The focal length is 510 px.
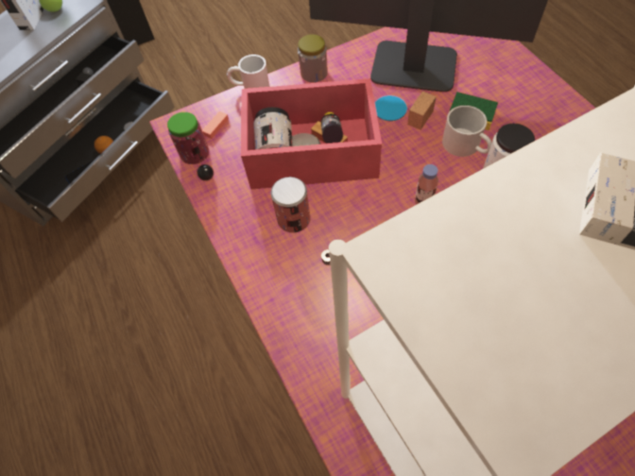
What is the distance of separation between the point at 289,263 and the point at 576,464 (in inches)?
25.37

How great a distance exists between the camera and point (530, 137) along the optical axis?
102.7 centimetres

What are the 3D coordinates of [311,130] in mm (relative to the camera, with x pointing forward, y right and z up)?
(1234, -14, 261)

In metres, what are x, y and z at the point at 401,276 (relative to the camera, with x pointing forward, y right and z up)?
(0.440, 0.073, -0.033)

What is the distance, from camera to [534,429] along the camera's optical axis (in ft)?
1.211

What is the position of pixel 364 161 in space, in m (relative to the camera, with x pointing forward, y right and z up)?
(1.117, 0.104, 0.171)

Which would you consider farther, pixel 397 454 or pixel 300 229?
pixel 300 229

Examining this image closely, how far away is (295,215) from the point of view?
1.052m

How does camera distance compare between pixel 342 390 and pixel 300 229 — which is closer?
pixel 342 390

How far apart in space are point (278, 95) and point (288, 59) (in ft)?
4.901

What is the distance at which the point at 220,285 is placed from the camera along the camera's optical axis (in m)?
1.939

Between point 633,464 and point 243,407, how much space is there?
3.878 feet

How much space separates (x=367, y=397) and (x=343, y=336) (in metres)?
0.322

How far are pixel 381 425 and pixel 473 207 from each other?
54.8cm

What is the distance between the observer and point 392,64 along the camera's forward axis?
1.352m

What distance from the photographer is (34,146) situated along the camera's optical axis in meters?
1.810

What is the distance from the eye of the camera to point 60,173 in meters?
2.094

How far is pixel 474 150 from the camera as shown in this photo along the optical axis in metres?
1.186

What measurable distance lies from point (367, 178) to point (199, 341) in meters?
0.987

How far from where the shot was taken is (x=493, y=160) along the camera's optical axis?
1069 millimetres
